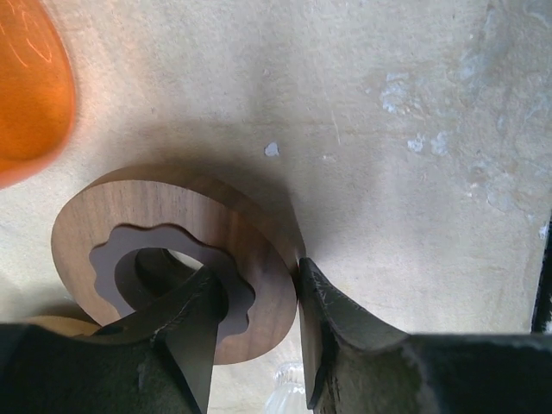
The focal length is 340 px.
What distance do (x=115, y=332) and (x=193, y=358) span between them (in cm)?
2.3

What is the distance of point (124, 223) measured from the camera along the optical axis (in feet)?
0.39

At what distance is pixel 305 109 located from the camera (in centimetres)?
11.4

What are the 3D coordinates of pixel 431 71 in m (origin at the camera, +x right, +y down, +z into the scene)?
(0.047, -0.043, 0.103)

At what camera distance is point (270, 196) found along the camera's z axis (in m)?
0.14

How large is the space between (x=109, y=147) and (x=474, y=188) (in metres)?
0.14

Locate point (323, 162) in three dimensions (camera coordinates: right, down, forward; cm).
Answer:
(1.6, -1.8, 12.5)

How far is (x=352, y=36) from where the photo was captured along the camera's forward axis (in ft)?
0.33

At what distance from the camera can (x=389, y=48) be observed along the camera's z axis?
0.10m

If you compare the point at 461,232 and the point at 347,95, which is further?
the point at 461,232

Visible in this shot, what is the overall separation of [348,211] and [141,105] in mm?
87

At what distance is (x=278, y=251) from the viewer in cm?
11.7

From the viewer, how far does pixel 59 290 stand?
0.19 m

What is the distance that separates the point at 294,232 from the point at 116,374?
0.10 m

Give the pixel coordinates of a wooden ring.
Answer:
[260,260]

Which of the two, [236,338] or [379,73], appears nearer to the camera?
[379,73]

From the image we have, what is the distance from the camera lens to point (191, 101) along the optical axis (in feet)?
0.38

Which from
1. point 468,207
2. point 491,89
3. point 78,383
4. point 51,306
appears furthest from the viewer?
point 51,306
